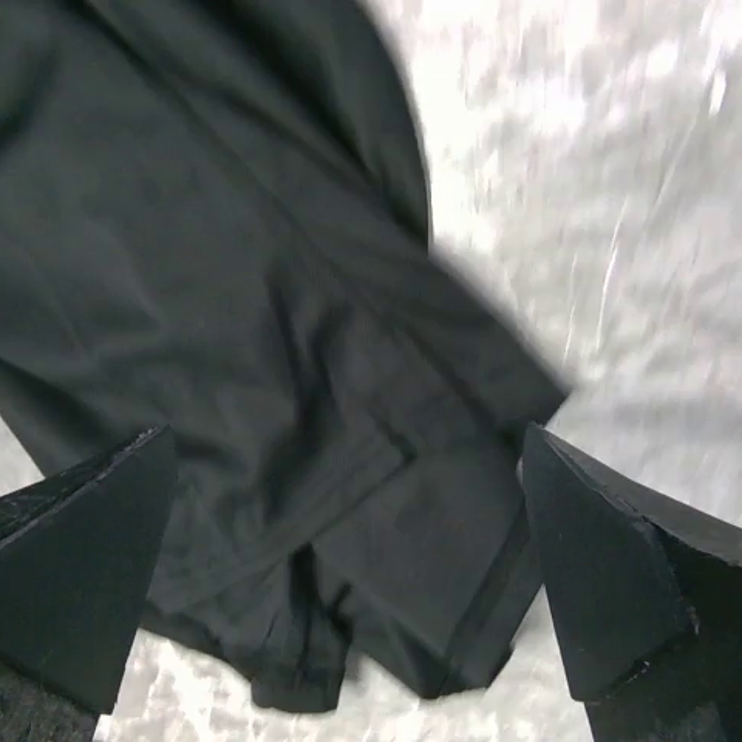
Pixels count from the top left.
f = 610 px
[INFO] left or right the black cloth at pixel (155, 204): left
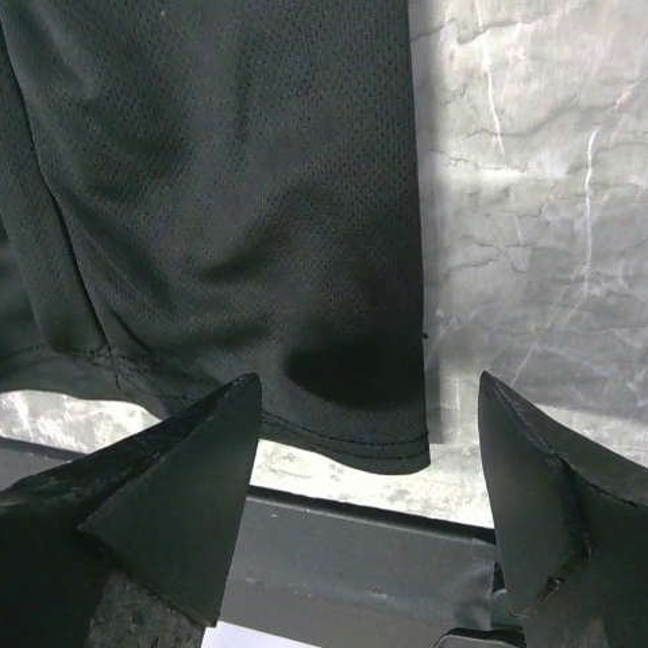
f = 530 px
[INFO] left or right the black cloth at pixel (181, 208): left
